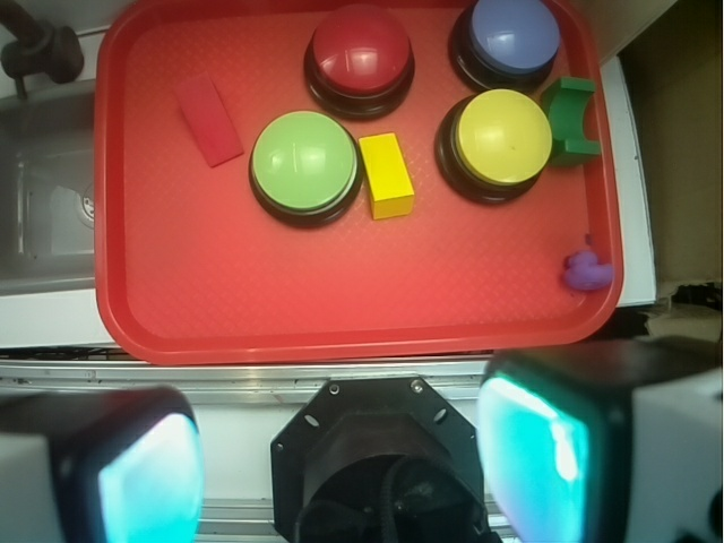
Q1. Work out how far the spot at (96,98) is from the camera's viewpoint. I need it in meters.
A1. 0.278

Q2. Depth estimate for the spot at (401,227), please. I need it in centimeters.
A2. 29.4

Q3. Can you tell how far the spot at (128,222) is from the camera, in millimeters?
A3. 290

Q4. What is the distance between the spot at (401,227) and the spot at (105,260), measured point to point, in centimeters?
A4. 22.7

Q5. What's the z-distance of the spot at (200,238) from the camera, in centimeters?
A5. 29.1

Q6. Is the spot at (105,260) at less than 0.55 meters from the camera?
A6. Yes.

